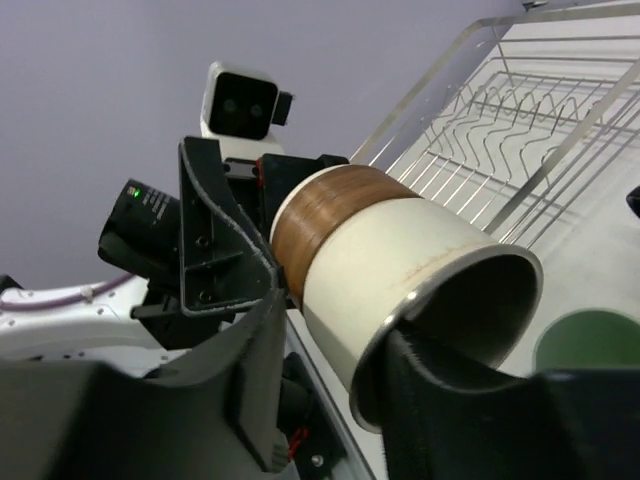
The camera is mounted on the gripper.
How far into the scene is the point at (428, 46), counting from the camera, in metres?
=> 0.717 metres
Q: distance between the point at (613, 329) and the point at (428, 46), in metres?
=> 0.614 metres
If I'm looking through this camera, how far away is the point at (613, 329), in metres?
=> 0.275 metres
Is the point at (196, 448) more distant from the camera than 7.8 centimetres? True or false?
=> false
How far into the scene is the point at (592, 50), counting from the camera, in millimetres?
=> 551 millimetres
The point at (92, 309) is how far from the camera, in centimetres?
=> 36.5 centimetres
